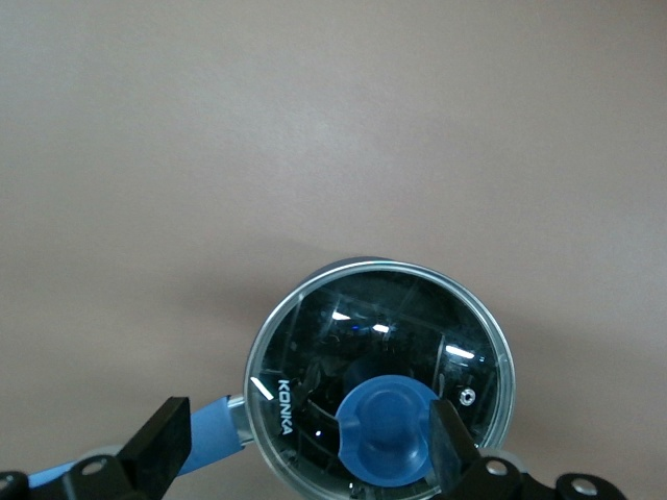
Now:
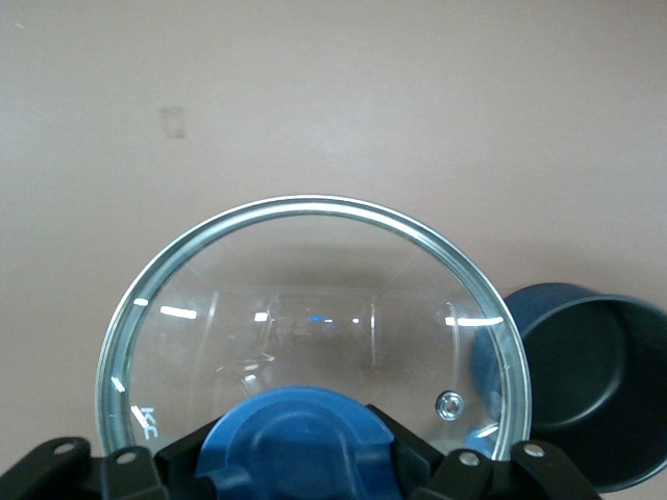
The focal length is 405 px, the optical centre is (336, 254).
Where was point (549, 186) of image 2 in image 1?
[411, 148]
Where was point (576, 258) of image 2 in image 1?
[423, 241]
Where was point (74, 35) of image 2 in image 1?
out of view
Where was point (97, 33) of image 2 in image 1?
out of view
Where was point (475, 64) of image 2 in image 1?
out of view
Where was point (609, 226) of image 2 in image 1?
[467, 214]
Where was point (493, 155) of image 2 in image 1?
[356, 93]
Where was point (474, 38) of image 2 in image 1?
out of view
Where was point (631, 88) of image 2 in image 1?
[526, 64]
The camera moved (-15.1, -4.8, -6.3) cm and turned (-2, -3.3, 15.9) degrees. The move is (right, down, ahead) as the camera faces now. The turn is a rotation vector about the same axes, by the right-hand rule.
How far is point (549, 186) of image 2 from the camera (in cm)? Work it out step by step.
Same point in image 1: (411, 148)
Lens distortion: small
Without the rotation = (411, 148) rotated by (2, 3.3, -15.9) degrees = (401, 112)
Parallax in x = 401 - 549 = -148 px
Pixels from centre = 401 - 336 = 65 px
Depth = (focal length * move right - pixels from centre * move ahead) / parallax = (405 * (-15.1) - 65 * (-6.3)) / (-148) = (-6115.5 - (-409.5)) / (-148) = -5706 / (-148) = 38.6 cm
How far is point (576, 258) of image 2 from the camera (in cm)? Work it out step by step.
Same point in image 1: (423, 241)
Lens distortion: small
Without the rotation = (423, 241) rotated by (2, 3.3, -15.9) degrees = (439, 200)
Parallax in x = 439 - 576 = -137 px
Pixels from centre = 439 - 336 = 103 px
Depth = (focal length * move right - pixels from centre * move ahead) / parallax = (405 * (-15.1) - 103 * (-6.3)) / (-137) = (-6115.5 - (-648.9)) / (-137) = -5466.6 / (-137) = 39.9 cm
